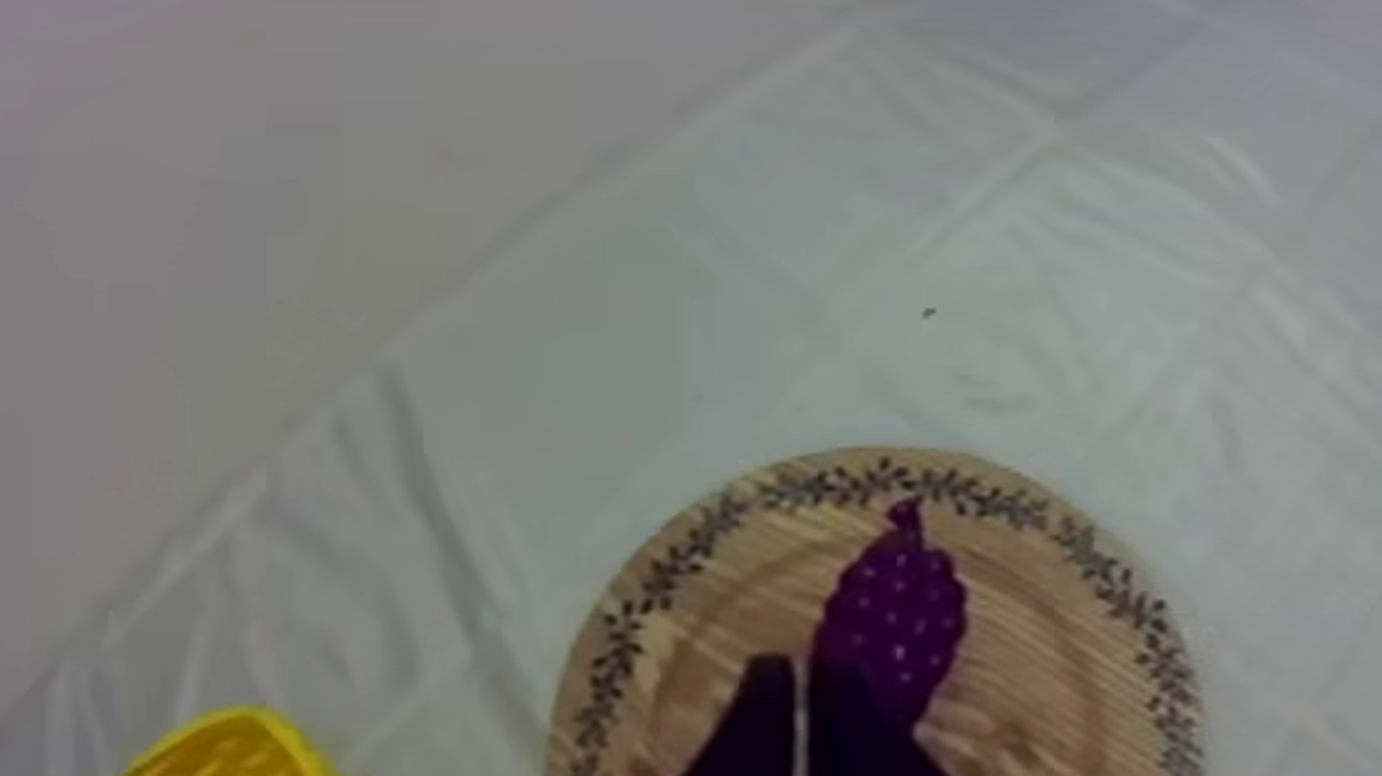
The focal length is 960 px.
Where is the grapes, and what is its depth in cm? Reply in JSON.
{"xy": [902, 609], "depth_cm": 45.0}
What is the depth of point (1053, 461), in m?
0.522
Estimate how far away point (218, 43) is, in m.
0.452
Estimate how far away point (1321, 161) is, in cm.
59.0
